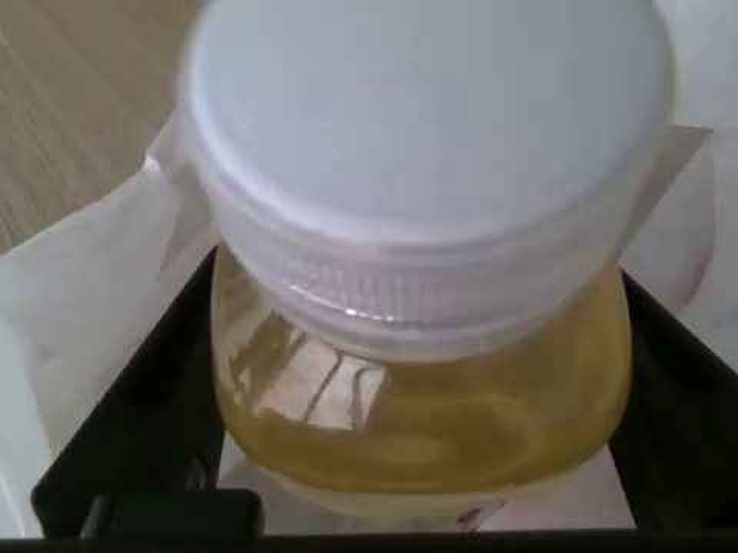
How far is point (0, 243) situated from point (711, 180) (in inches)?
11.64

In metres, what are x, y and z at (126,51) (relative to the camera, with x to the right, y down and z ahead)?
(-0.147, -0.137, 0.300)

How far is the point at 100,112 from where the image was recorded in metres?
0.276

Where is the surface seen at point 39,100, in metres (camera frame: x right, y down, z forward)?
(-0.191, -0.102, 0.283)

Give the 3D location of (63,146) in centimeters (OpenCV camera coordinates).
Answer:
(-16.5, -7.0, 26.5)

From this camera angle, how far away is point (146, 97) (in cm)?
28.0

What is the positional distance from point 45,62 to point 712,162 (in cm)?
34.9

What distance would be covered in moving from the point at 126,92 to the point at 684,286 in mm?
288

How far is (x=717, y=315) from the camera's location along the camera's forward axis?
155 millimetres

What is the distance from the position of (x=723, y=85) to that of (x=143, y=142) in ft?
0.872

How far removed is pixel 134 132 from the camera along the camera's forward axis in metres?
0.267

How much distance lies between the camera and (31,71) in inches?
11.62

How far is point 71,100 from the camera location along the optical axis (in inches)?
11.10

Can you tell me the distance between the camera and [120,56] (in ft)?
0.977

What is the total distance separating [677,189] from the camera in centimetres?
15.8

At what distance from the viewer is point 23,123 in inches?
10.83
